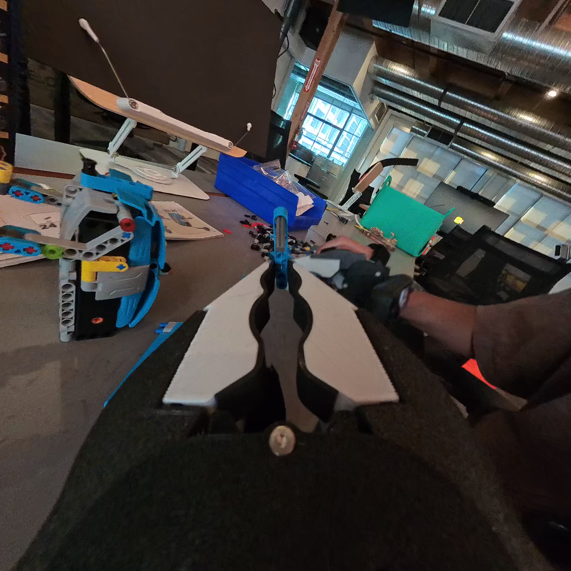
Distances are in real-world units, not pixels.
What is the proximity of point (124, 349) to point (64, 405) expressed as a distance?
52 millimetres

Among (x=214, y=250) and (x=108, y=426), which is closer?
(x=108, y=426)

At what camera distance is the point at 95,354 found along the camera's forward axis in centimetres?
18.3

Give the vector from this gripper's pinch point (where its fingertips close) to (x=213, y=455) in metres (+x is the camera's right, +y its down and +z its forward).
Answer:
(-0.015, 0.049, -0.104)

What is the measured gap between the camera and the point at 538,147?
4.16 meters

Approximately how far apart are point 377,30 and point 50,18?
5.65m

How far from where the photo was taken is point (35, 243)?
12.5 cm

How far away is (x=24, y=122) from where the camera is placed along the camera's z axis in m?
1.35

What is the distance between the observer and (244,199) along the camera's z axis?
2.216 feet

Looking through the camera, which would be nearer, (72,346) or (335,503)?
(335,503)

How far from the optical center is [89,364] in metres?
0.18

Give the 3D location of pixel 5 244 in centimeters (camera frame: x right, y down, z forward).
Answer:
(-13.6, -2.0, 11.6)

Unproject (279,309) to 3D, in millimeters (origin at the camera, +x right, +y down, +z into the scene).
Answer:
(-9, 34, 342)

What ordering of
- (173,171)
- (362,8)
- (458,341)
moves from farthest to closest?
(362,8) > (173,171) > (458,341)

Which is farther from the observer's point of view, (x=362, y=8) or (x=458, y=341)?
(x=362, y=8)

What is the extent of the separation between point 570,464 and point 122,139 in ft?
2.42

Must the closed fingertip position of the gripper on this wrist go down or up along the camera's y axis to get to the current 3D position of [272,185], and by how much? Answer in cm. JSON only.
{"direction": "up", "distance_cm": 24.3}

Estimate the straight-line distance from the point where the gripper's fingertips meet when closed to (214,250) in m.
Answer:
0.28

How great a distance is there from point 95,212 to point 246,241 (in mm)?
346

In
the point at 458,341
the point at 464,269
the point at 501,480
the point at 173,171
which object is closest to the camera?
the point at 501,480

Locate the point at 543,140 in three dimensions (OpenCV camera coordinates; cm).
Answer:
(406.3, -228.6, 377.7)

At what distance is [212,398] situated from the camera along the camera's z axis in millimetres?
63

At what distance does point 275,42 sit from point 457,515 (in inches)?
30.91

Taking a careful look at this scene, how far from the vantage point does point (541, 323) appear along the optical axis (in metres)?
0.31

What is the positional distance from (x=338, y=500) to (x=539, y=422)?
342mm

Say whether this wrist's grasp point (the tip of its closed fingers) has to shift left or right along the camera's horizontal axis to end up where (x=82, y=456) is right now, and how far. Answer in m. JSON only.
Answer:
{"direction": "left", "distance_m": 0.045}

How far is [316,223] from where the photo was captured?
2.558 feet
